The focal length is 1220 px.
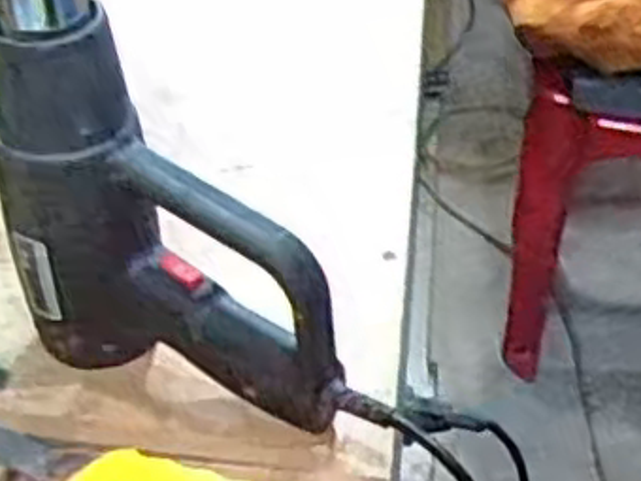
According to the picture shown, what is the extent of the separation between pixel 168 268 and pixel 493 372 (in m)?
1.225

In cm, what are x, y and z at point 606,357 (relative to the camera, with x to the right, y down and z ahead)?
(42.8, 17.6, 182.1)

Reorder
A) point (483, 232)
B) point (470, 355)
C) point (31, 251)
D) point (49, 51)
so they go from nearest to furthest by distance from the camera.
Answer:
1. point (49, 51)
2. point (31, 251)
3. point (470, 355)
4. point (483, 232)

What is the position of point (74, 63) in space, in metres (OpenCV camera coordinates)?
(-0.107, -0.078, 0.539)

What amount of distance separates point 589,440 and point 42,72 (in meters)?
1.303

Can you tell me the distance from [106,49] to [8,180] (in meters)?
0.075

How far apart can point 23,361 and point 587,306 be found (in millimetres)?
1420

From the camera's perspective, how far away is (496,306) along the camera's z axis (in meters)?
1.777

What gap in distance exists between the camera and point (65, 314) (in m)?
0.615

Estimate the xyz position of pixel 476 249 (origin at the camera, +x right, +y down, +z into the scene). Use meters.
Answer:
(0.270, 0.017, 2.110)

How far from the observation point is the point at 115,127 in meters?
0.556

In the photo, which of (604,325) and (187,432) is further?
(604,325)

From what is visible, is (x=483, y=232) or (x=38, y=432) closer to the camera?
(x=38, y=432)

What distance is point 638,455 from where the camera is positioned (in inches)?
65.46

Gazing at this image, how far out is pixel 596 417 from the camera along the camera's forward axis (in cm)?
172.4

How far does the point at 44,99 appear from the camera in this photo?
0.540 metres

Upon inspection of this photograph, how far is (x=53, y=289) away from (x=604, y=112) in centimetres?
99.2

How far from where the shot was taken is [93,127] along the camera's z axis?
551mm

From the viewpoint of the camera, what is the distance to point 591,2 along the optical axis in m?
1.490

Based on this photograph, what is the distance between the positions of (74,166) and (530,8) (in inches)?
41.20

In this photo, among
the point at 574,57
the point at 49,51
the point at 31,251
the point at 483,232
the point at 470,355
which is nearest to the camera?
the point at 49,51

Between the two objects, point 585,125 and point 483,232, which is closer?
point 585,125

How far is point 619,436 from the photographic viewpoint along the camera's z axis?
5.537 feet
